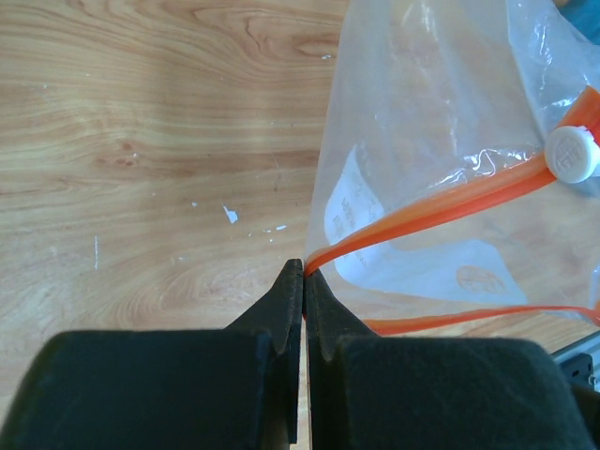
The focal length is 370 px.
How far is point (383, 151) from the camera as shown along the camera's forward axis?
32.7cm

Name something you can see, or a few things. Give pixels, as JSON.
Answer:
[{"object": "white slider", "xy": [572, 155]}]

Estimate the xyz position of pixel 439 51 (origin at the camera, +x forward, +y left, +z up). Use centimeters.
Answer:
(35.9, -13.2, 17.6)

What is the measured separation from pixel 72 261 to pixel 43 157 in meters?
0.07

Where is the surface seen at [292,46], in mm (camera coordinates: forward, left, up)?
(297, 11, 149)

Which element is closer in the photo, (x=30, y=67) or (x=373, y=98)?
(x=30, y=67)

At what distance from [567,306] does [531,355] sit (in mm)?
570

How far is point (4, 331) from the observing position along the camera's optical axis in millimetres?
215

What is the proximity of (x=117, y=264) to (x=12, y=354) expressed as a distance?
0.251 feet

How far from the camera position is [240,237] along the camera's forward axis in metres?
0.28

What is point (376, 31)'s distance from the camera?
331 mm

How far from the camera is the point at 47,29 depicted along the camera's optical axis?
222 mm

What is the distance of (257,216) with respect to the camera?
0.29 m

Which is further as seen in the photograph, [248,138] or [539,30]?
[539,30]

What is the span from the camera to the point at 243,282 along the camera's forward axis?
0.28m

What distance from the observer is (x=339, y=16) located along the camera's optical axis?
0.32 metres

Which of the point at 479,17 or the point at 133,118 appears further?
the point at 479,17

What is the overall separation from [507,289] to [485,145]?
0.565 feet
